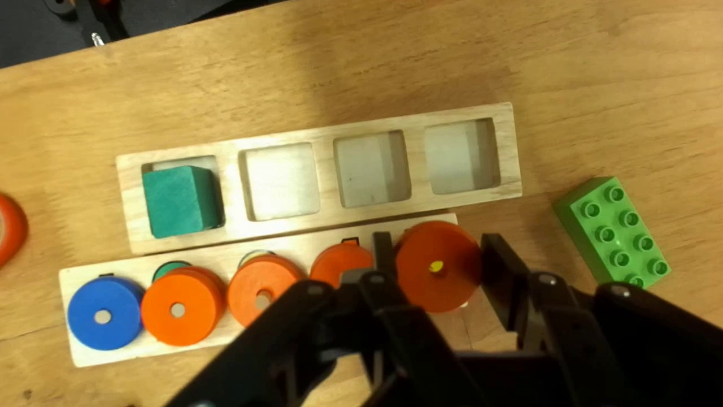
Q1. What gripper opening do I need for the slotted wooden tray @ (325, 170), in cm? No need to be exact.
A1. That'd be about 5 cm.

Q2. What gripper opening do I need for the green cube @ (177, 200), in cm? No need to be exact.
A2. That'd be about 3 cm.

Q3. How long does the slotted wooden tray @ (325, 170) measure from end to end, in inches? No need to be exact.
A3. 8 in or so.

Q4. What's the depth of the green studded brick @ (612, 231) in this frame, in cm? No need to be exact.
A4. It's roughly 22 cm from the lens.

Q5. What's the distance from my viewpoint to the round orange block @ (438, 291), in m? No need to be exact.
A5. Looks like 0.15 m.

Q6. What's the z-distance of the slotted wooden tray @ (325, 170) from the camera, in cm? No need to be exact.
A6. Estimated at 22 cm.

